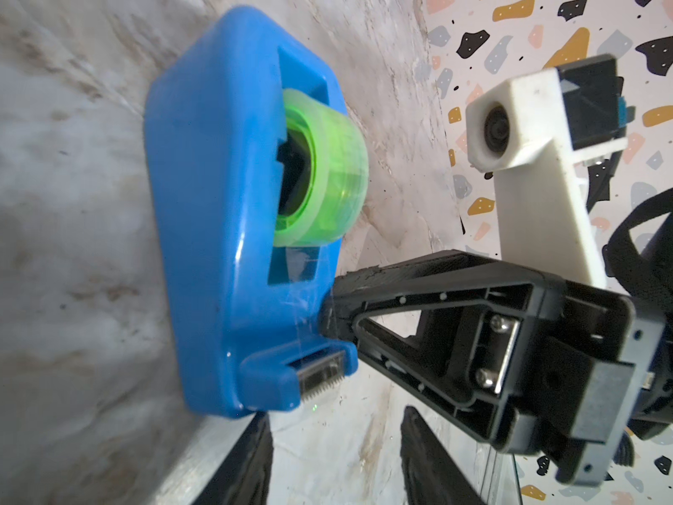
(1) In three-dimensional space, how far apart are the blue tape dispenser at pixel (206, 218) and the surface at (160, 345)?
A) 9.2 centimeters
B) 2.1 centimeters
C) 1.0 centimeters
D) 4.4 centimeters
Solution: D) 4.4 centimeters
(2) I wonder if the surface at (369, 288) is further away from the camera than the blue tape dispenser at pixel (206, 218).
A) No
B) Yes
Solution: B) Yes
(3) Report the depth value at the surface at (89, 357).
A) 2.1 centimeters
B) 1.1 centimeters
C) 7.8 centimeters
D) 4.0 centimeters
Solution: C) 7.8 centimeters
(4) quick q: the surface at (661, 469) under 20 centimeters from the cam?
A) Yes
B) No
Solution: B) No
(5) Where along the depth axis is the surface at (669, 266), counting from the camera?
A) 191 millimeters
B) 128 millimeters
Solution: B) 128 millimeters
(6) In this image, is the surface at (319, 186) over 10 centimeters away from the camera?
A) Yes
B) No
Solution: B) No
